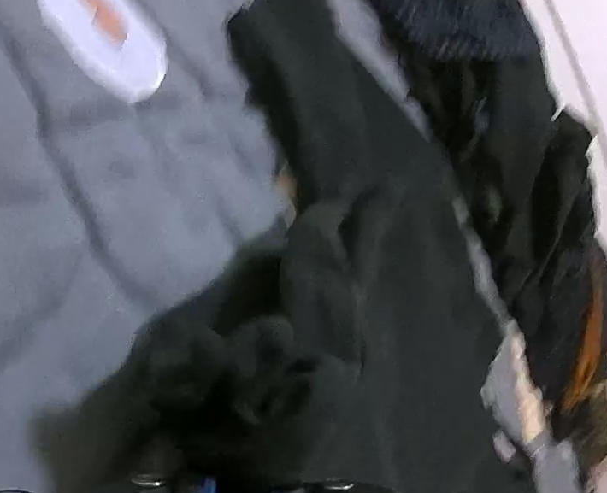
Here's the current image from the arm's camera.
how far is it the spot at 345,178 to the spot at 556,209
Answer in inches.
24.4 in
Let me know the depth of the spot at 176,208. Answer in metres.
0.222 m
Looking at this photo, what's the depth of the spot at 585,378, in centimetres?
101.8 cm
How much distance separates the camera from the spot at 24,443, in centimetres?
13.4 cm
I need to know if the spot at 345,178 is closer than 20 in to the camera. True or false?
true
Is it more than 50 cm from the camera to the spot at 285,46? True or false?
false
